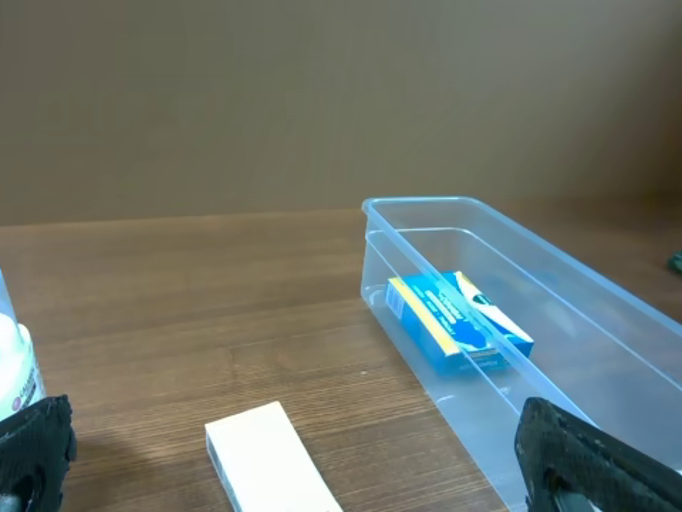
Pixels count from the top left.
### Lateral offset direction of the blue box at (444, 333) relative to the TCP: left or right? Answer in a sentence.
To line up with the blue box at (444, 333), the gripper must shift right.

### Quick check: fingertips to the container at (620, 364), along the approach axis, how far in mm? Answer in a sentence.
The fingertips would draw even with the container at (620, 364) after a forward move of 187mm.

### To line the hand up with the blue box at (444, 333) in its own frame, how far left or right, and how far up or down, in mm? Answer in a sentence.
Aligning the claw with the blue box at (444, 333) in the tool frame takes 106mm to the right and 125mm down.

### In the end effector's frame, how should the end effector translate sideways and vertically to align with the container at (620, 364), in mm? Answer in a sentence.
The alignment correction needed for the container at (620, 364) in the gripper's frame is 229mm to the right and 139mm down.

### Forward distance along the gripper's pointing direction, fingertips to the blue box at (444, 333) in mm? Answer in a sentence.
Along the gripper's pointing direction, the blue box at (444, 333) lies ahead of the fingertips by 206mm.

